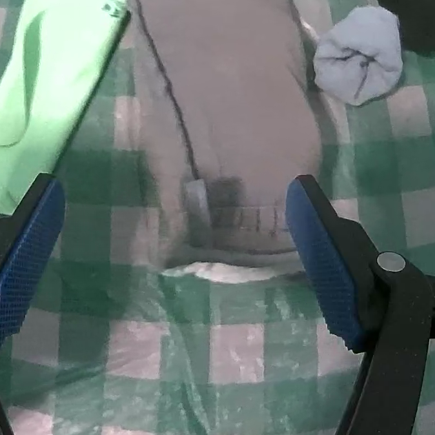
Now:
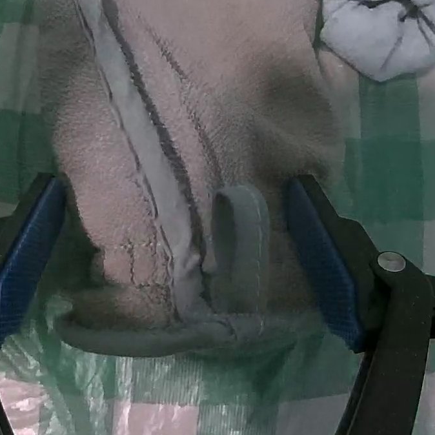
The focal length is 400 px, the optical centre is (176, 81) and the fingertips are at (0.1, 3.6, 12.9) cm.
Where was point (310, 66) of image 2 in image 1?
[303, 106]
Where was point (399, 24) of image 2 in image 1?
[362, 69]
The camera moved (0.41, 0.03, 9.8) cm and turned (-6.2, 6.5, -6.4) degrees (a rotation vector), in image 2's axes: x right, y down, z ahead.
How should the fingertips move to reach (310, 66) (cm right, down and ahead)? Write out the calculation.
Match in image 1: (303, 106)
Lens distortion: too large to triangulate
Estimated depth ≈ 12.1 cm
Right of the camera ≈ 4.2 cm
Down from the camera ≈ -0.5 cm
From the fingertips = (right, down, depth) − fingertips = (4.2, -0.5, 12.1) − (0.1, 3.6, 12.9) = (4.1, -4.1, -0.8) cm
If I closed now, would that point be between the fingertips? no
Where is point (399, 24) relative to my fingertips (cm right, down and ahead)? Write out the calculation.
Match in image 1: (362, 69)
Lens distortion: large, but it mostly cancels out here
Without the rotation = (362, 69) rotated by (6.2, -6.5, 6.4) degrees = (313, 45)
Shift in x = 313 − 399 = -86 px
Pixels from centre = 313 − 176 = 137 px
Depth = (focal length × move right − pixels from centre × move ahead) ÷ shift = (400 × 0.41 − 137 × 9.8) ÷ (-86) = (164 − 1342.6) ÷ (-86) = -1178.6 ÷ (-86) = 13.7 cm
Right of the camera ≈ 8.7 cm
Down from the camera ≈ -2.2 cm
From the fingertips = (right, down, depth) − fingertips = (8.7, -2.2, 13.7) − (0.1, 3.6, 12.9) = (8.6, -5.8, 0.8) cm
If I closed now, would that point be between the fingertips? no
